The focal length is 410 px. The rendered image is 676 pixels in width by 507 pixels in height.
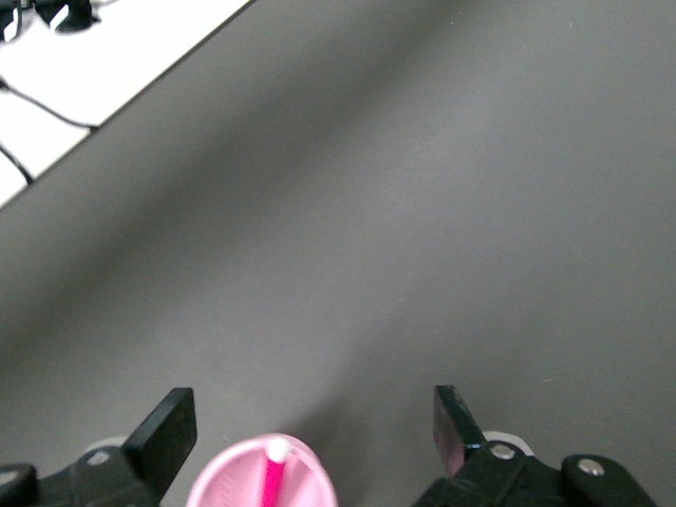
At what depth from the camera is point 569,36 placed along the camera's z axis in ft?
1.770

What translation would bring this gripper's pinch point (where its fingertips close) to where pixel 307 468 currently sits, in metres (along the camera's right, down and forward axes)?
(-0.014, 0.089, 0.129)

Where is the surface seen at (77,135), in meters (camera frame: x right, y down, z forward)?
(-0.279, -0.129, 0.429)

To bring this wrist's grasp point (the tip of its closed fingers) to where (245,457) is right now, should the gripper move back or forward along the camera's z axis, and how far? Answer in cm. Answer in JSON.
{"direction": "forward", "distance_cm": 11.1}

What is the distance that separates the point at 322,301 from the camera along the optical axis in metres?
0.391

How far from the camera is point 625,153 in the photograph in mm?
482

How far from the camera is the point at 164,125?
0.441 meters

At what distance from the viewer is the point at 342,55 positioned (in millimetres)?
495

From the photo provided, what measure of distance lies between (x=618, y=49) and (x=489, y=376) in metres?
0.478

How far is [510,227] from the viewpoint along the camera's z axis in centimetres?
43.4

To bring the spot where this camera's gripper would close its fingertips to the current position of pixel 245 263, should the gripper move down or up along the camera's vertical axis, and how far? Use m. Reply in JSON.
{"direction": "up", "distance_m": 0.057}

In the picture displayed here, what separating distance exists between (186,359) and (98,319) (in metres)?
0.089

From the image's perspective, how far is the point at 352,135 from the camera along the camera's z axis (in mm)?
457

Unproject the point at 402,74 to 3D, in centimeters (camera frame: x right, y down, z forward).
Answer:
(7.5, -22.2, 49.3)

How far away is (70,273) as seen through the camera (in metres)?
0.379

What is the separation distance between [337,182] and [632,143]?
0.363 metres

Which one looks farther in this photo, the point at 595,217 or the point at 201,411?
the point at 595,217

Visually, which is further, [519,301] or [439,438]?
[519,301]

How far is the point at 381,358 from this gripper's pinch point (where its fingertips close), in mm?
221

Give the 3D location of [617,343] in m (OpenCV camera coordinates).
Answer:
(0.273, 0.085, 0.401)

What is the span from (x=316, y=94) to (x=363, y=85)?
0.059 meters

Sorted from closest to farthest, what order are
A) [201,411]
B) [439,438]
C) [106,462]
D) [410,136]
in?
[106,462] < [439,438] < [201,411] < [410,136]

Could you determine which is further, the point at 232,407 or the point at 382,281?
the point at 382,281

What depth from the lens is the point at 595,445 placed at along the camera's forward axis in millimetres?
367

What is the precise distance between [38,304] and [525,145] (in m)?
0.529

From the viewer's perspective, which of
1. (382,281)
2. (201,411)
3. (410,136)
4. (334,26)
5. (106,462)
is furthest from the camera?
(334,26)

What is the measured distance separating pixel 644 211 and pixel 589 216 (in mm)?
68
